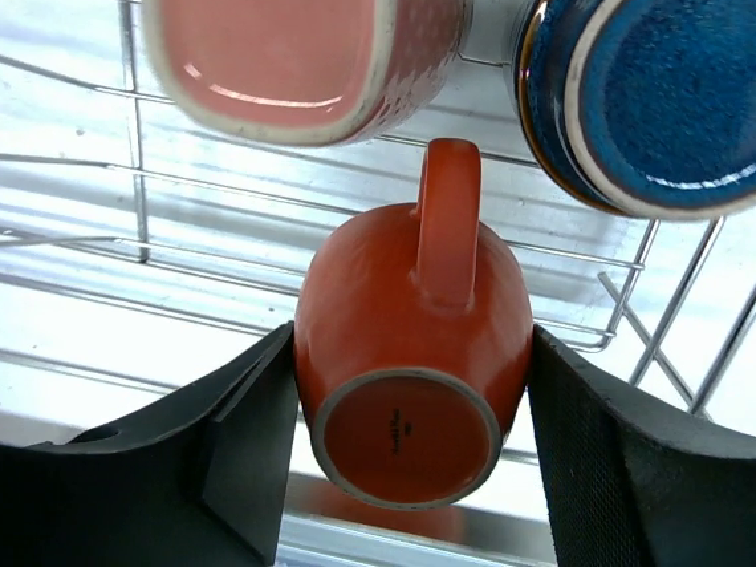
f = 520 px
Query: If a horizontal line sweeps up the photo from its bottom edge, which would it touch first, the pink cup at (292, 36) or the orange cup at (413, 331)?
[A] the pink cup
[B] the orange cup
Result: [B]
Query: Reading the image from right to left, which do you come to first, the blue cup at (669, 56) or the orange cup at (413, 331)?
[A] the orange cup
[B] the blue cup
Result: [B]
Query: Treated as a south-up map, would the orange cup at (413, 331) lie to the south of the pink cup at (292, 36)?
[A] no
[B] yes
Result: [A]
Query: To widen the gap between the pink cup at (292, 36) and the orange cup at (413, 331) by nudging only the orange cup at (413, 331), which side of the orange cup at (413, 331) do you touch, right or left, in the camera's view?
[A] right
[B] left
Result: [B]
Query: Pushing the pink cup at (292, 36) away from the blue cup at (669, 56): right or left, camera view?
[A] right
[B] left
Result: [B]
